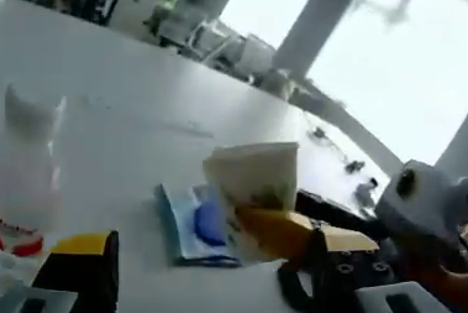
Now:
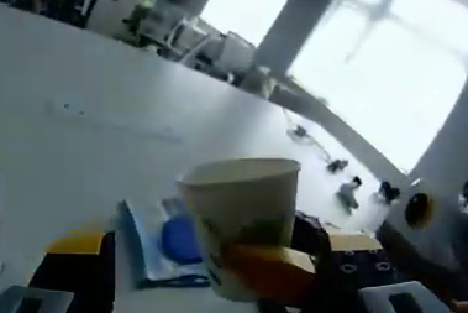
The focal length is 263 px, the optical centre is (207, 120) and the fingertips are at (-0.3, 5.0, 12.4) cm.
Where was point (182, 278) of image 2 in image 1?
[211, 258]
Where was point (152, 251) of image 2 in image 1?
[186, 232]
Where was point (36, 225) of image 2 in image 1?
[75, 206]
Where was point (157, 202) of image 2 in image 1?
[188, 189]
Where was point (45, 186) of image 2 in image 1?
[82, 170]
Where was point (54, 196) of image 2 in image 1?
[92, 179]
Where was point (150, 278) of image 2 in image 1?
[184, 256]
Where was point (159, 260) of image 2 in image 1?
[192, 240]
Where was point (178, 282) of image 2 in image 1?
[208, 262]
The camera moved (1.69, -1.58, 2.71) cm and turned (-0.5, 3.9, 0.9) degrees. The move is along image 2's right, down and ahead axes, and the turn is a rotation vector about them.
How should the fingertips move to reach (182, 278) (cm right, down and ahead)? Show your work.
In image 1: (211, 258)
Lens distortion: too large to triangulate
Estimated depth ≈ 25.9 cm
Right of the camera ≈ -2.9 cm
Down from the camera ≈ 17.9 cm
From the fingertips = (right, down, depth) - fingertips = (-2.9, 17.9, 25.9) - (-0.3, 5.0, 12.4) = (-2.6, 12.9, 13.5) cm
Would closing now pinch that exact spot? no
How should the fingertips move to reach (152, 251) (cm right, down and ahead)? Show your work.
In image 1: (186, 232)
Lens distortion: too large to triangulate
Estimated depth ≈ 26.9 cm
Right of the camera ≈ -6.3 cm
Down from the camera ≈ 14.9 cm
From the fingertips = (right, down, depth) - fingertips = (-6.3, 14.9, 26.9) - (-0.3, 5.0, 12.4) = (-6.0, 9.9, 14.5) cm
Would closing now pinch that exact spot? no
